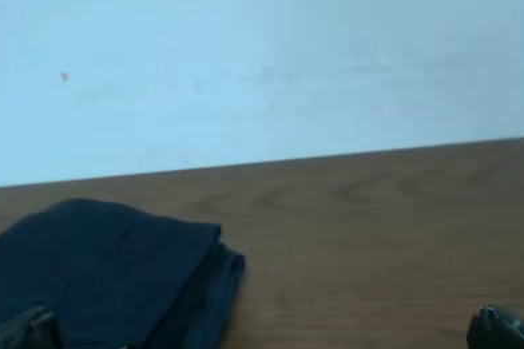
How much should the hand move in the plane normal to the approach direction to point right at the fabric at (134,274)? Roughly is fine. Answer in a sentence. The gripper should go 12 cm to the left and 19 cm down.
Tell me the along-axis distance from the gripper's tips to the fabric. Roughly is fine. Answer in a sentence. Along the gripper's pointing direction, the fabric lies ahead of the fingertips by 25 cm.
